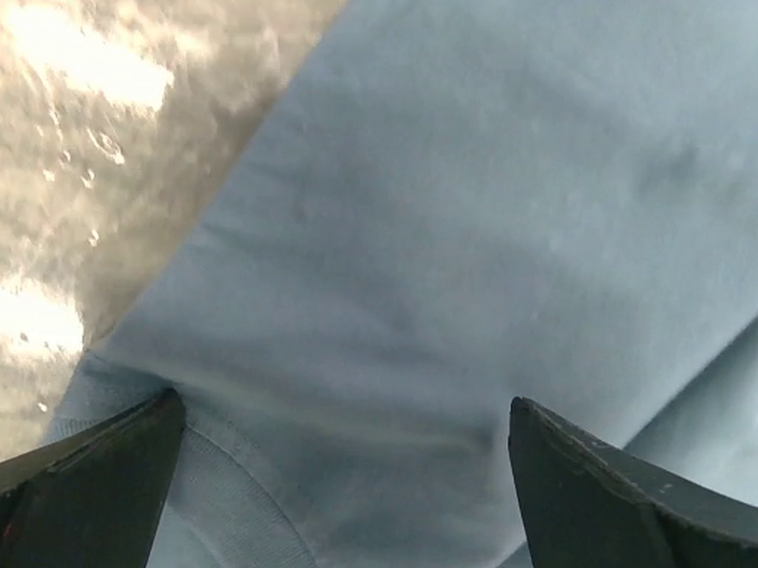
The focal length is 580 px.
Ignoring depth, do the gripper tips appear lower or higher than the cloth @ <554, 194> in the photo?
lower
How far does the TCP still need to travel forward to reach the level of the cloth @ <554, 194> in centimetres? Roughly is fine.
5 centimetres
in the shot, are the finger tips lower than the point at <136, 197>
yes
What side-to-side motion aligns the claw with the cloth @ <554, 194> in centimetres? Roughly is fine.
6 centimetres right
